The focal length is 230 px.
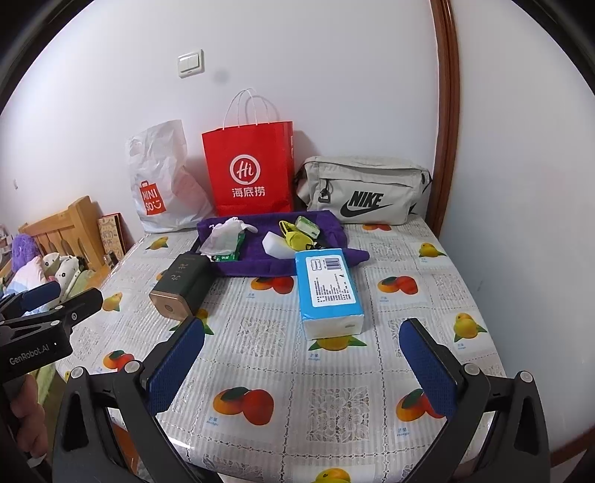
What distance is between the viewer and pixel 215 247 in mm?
496

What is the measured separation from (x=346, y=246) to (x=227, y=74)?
616 mm

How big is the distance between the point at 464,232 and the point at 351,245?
1.263ft

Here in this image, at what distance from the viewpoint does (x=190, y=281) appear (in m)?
0.363

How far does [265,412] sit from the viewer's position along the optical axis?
0.788 feet

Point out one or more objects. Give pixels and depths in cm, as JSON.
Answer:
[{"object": "blue tissue pack", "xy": [329, 292], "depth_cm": 33.9}, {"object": "red paper bag", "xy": [249, 171], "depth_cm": 56.9}, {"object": "white sponge", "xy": [277, 245], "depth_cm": 43.3}, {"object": "purple towel", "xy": [260, 266], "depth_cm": 43.9}, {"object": "grey Nike pouch", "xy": [364, 190], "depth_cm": 56.7}, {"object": "white plastic bag", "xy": [225, 236], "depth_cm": 52.4}]

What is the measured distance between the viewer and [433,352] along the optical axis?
76 millimetres

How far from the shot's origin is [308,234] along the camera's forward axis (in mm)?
505

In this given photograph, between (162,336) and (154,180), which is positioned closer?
(162,336)

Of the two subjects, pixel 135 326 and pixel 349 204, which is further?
pixel 349 204

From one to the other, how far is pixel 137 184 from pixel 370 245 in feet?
2.188

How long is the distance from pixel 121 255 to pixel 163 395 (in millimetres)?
1068

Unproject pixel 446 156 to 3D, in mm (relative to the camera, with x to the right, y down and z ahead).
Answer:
(469, -315, 589)

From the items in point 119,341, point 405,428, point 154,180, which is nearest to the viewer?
point 405,428

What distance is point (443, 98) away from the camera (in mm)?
492

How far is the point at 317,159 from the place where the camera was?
0.565m

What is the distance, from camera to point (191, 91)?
528 millimetres

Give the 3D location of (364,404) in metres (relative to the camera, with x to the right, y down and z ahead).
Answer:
(0.081, 0.197, 0.243)
